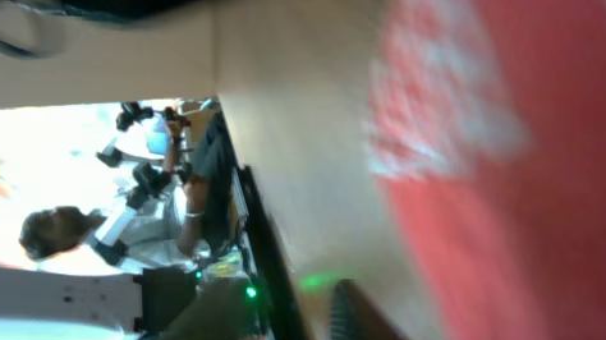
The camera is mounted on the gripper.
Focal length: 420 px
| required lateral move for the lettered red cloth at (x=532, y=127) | right |
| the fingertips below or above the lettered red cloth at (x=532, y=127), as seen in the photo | below |
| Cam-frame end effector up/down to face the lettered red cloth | up |
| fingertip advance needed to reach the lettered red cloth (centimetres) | 4.3 |
